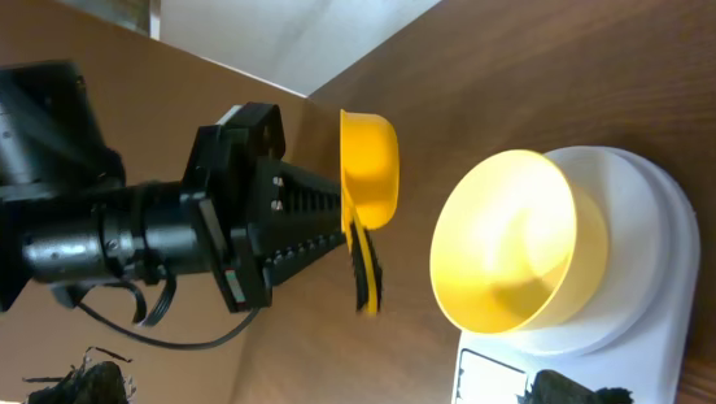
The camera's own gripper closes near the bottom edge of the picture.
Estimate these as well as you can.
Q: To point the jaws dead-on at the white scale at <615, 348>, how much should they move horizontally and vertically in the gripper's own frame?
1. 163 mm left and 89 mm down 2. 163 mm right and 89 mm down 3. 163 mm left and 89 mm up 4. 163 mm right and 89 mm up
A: 2
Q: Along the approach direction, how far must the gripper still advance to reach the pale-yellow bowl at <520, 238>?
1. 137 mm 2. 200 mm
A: 2
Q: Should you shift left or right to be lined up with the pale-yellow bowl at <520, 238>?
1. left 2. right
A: 2
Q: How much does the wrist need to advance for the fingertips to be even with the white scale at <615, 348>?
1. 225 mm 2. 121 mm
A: 2
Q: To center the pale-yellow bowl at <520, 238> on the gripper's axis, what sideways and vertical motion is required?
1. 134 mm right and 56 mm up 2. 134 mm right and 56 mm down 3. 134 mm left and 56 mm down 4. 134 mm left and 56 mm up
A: 2
